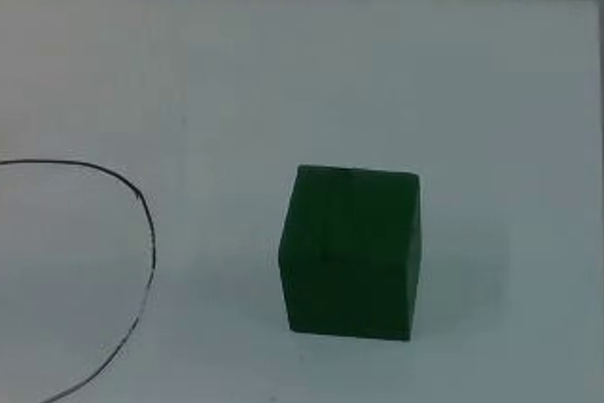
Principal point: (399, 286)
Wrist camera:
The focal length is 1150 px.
**Question:** With axes x right, y down, z forward, give the vector in mm that goes from the camera to the drawn circle.
**Answer:** (-165, -15, 511)

